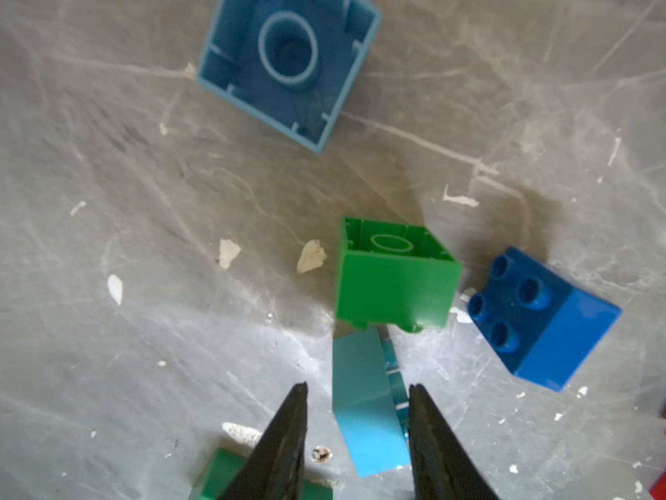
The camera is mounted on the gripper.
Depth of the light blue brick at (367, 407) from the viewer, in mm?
About 87 mm.
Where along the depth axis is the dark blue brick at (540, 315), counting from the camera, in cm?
About 8.0 cm.
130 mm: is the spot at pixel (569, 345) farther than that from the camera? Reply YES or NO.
NO.
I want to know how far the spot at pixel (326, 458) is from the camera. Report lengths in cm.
About 14.0 cm.
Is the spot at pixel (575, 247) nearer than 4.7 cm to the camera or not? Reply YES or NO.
NO.
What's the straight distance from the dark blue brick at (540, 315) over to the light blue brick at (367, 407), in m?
About 0.059 m.
